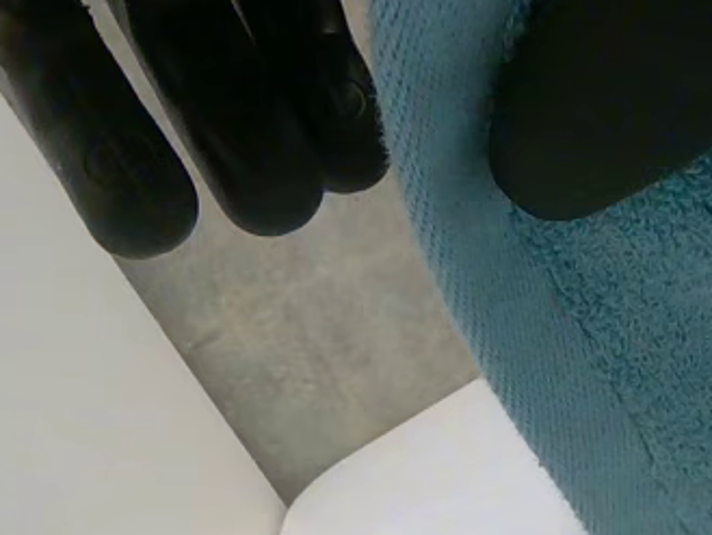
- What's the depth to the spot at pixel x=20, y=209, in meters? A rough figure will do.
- 0.56 m
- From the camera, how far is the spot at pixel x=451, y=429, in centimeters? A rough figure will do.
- 58 cm
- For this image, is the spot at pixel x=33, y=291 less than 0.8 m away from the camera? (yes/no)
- yes
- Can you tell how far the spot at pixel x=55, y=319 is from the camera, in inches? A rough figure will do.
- 21 in
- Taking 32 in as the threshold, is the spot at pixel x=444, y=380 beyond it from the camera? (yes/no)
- no
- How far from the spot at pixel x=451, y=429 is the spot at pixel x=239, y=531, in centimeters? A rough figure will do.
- 16 cm
